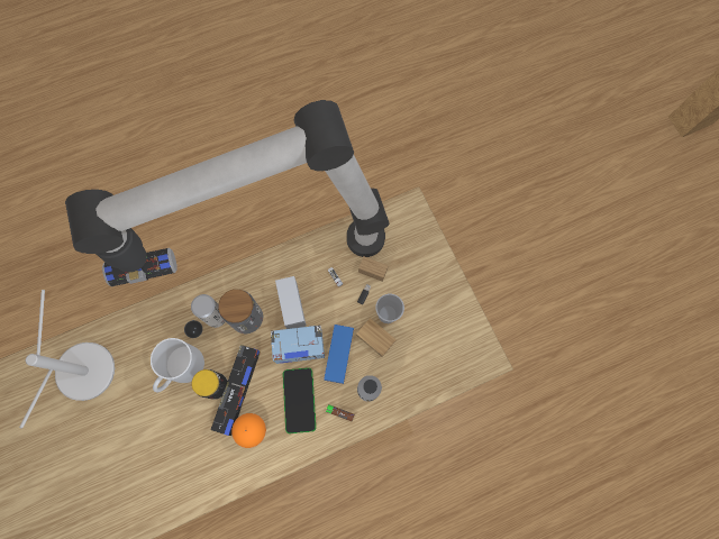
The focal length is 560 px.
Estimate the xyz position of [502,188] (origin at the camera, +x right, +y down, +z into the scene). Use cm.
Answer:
(64.2, -36.5, 249.7)

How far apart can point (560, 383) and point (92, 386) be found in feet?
5.725

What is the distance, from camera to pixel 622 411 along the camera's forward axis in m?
2.240

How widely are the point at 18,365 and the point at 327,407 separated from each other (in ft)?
2.417

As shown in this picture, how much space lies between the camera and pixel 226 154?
861 mm

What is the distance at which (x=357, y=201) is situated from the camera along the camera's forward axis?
3.546 ft

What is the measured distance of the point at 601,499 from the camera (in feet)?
7.048

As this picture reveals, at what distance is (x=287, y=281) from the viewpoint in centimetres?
130.9

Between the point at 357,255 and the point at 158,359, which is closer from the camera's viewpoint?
the point at 158,359

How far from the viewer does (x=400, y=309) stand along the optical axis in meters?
1.312

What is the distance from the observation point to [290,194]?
2.468m

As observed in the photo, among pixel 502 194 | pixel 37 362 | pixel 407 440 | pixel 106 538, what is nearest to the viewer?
pixel 37 362

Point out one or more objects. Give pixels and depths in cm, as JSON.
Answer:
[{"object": "block", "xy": [290, 302], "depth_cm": 129.5}, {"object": "mug", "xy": [175, 362], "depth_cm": 131.9}, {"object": "cup", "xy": [389, 308], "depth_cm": 136.4}]

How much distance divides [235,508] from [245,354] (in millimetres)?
1106

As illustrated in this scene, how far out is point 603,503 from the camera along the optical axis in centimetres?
214.4

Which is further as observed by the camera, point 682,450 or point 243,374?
point 682,450

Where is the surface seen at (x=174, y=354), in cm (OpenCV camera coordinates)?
(-43.9, 20.2, 132.4)

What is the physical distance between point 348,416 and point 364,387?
11.8 cm
